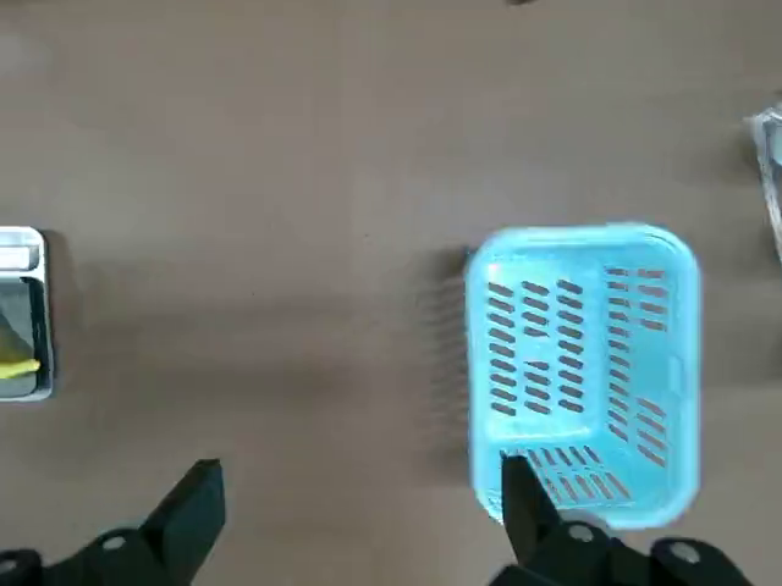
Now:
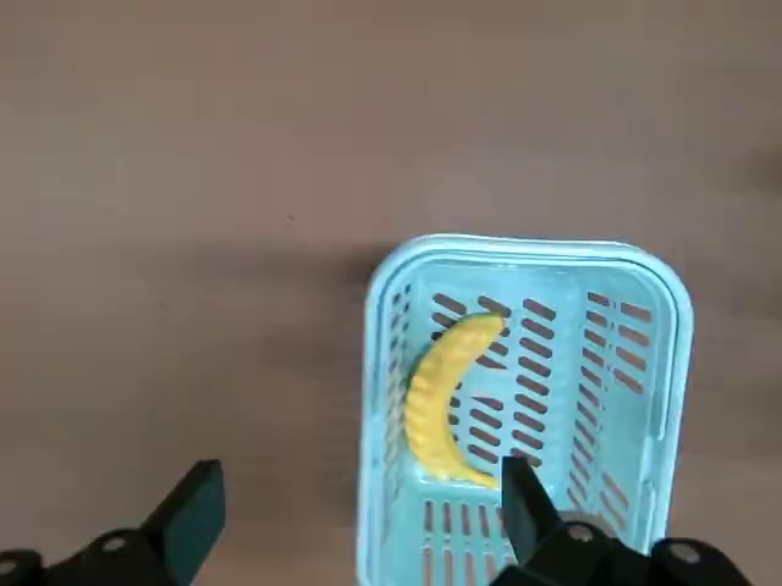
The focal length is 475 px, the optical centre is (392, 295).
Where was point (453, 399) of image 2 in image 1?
[510, 366]
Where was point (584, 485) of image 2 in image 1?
[624, 417]
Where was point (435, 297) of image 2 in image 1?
[488, 285]
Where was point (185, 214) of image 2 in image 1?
[278, 239]
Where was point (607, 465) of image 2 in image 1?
[643, 393]
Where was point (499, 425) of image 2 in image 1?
[548, 382]
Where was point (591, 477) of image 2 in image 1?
[630, 411]
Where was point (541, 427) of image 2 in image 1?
[581, 380]
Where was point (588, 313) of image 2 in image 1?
[609, 283]
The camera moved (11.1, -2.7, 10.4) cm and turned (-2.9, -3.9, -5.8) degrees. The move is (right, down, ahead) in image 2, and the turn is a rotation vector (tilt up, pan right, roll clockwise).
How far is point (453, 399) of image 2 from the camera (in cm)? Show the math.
In image 1: (510, 366)
Lens distortion: small
Corrected for the turn = (510, 366) rotated by (2.9, 3.9, 5.8) degrees = (537, 356)
Shift in x = 537 - 453 = 84 px
Pixels from centre = 537 - 392 = 145 px
Depth = (focal length * move right - pixels from centre * move ahead) / shift = (475 * 11.1 - 145 * 10.4) / 84 = (5272.5 - 1508) / 84 = 3764.5 / 84 = 44.8 cm
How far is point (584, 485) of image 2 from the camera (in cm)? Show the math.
In image 1: (624, 417)
Lens distortion: small
Corrected for the turn = (624, 417) rotated by (2.9, 3.9, 5.8) degrees = (649, 420)
Shift in x = 649 - 584 = 65 px
Pixels from centre = 649 - 392 = 257 px
Depth = (focal length * move right - pixels from centre * move ahead) / shift = (475 * 11.1 - 257 * 10.4) / 65 = (5272.5 - 2672.8) / 65 = 2599.7 / 65 = 40.0 cm
